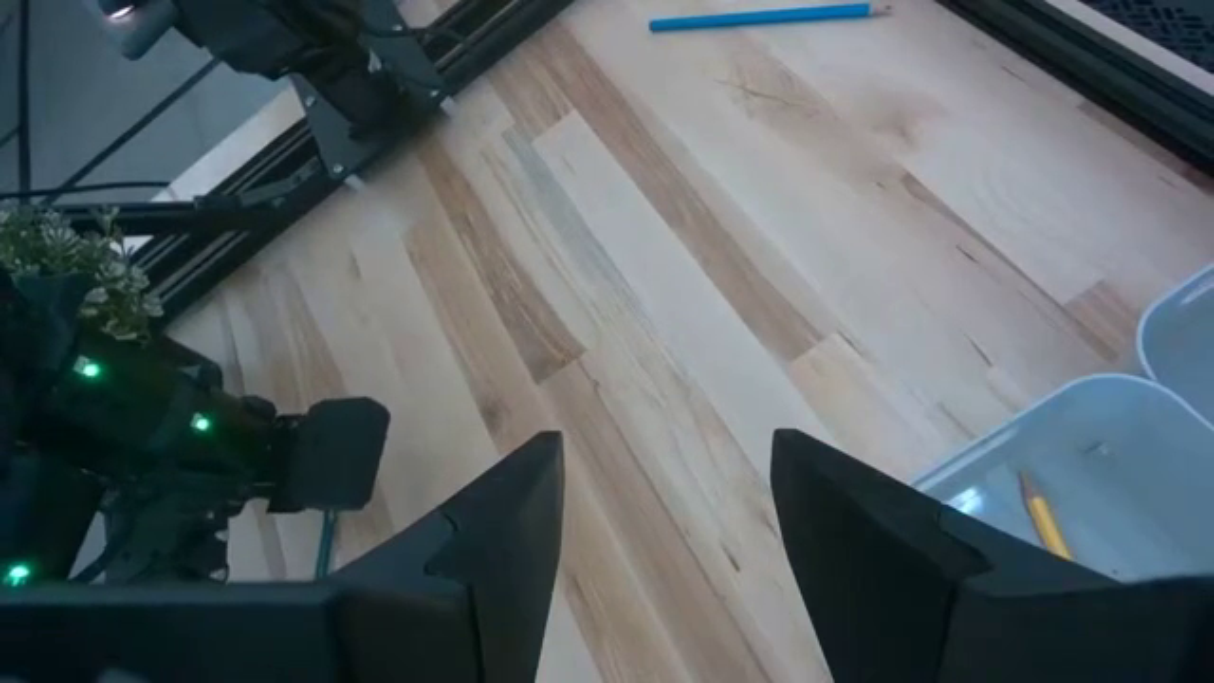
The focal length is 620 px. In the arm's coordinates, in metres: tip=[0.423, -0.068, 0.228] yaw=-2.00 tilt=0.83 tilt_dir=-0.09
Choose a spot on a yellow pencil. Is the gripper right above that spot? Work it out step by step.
Yellow pencil: at (1038, 513)
Spot straight below the gripper: (792, 554)
Gap right in the picture ≈ 0.112 m
Gap up in the picture ≈ 0.014 m
Picture right, in the arm's axes = (cos(yaw), sin(yaw)) = (cos(-2.00), sin(-2.00)) = (-0.416, -0.909)
Picture up, in the arm's axes = (-sin(yaw), cos(yaw)) = (0.909, -0.416)
Move = gap right · picture right + gap up · picture up = 0.112 · (-0.416, -0.909) + 0.014 · (0.909, -0.416) = (-0.034, -0.108) m
Goal = tip + move = (0.423, -0.068) + (-0.034, -0.108) = (0.389, -0.176) m
Distance to move = √((-0.034)² + (-0.108)²) = 0.113 m
Lined up (within 0.02 m)? 0.113 ≥ 0.02, so no
